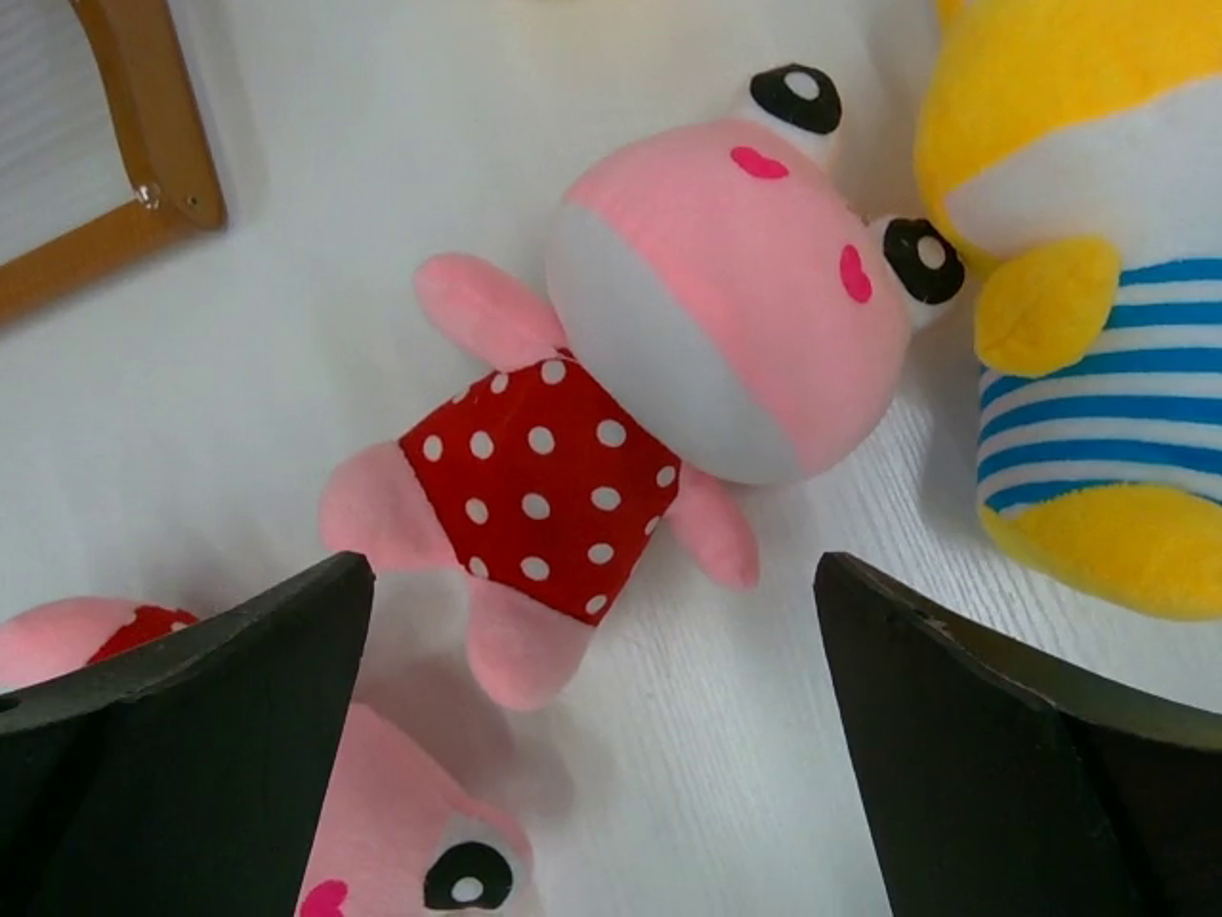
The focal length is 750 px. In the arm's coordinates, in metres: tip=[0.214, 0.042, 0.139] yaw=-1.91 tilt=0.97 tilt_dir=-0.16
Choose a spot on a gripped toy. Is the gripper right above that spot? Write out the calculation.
Gripped toy: at (715, 339)
Going straight down, the gripper lands at: (682, 546)
Offset right in the picture ≈ 0.022 m
Offset up in the picture ≈ 0.053 m
Picture right, in the arm's axes = (cos(yaw), sin(yaw)) = (cos(-1.91), sin(-1.91)) = (-0.333, -0.943)
Picture up, in the arm's axes = (-sin(yaw), cos(yaw)) = (0.943, -0.333)
Move = offset right × picture right + offset up × picture up = 0.022 × (-0.333, -0.943) + 0.053 × (0.943, -0.333) = (0.043, -0.038) m
Goal = tip + move = (0.214, 0.042) + (0.043, -0.038) = (0.257, 0.004) m
Distance to move = √(0.043² + (-0.038)²) = 0.057 m
Lined up (within 0.02 m)? 0.057 ≥ 0.02, so no
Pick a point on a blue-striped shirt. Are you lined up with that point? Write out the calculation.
Blue-striped shirt: at (1131, 415)
Going straight down, the gripper lands at: (682, 546)
Offset right in the picture ≈ 0.119 m
Offset up in the picture ≈ 0.035 m
Picture right, in the arm's axes = (cos(yaw), sin(yaw)) = (cos(-1.91), sin(-1.91)) = (-0.333, -0.943)
Picture up, in the arm's axes = (-sin(yaw), cos(yaw)) = (0.943, -0.333)
Move = offset right × picture right + offset up × picture up = 0.119 × (-0.333, -0.943) + 0.035 × (0.943, -0.333) = (-0.007, -0.124) m
Goal = tip + move = (0.214, 0.042) + (-0.007, -0.124) = (0.207, -0.082) m
Distance to move = √((-0.007)² + (-0.124)²) = 0.124 m
Lined up (within 0.02 m)? 0.124 ≥ 0.02, so no
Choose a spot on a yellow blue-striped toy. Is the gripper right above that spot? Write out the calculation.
Yellow blue-striped toy: at (1072, 128)
Going straight down, the gripper lands at: (682, 546)
Offset right in the picture ≈ 0.104 m
Offset up in the picture ≈ 0.101 m
Picture right, in the arm's axes = (cos(yaw), sin(yaw)) = (cos(-1.91), sin(-1.91)) = (-0.333, -0.943)
Picture up, in the arm's axes = (-sin(yaw), cos(yaw)) = (0.943, -0.333)
Move = offset right × picture right + offset up × picture up = 0.104 × (-0.333, -0.943) + 0.101 × (0.943, -0.333) = (0.061, -0.132) m
Goal = tip + move = (0.214, 0.042) + (0.061, -0.132) = (0.275, -0.090) m
Distance to move = √(0.061² + (-0.132)²) = 0.145 m
Lined up (within 0.02 m)? 0.145 ≥ 0.02, so no
